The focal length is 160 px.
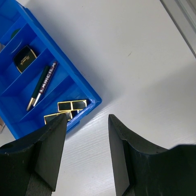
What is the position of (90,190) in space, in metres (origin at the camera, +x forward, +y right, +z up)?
(0.399, -0.020, -0.231)

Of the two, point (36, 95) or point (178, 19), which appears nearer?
point (178, 19)

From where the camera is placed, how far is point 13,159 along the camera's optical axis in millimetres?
53

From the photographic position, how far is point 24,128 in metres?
0.377

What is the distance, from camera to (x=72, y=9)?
40.2cm

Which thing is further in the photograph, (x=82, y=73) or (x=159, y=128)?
(x=82, y=73)

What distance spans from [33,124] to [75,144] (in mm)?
121

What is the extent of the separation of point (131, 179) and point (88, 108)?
248mm

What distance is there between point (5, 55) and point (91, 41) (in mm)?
224

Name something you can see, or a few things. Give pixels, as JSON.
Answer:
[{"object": "dark green compact", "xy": [14, 33]}]

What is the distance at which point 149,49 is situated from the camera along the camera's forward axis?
1.188 feet

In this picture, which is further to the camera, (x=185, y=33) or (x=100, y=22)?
(x=100, y=22)

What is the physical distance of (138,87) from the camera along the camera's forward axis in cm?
36.9

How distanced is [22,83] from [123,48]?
26.6 centimetres

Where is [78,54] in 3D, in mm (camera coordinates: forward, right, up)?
(399, -49, 110)

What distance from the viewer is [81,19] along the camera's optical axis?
39.7cm

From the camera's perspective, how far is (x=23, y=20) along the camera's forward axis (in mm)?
429

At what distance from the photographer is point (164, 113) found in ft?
1.172
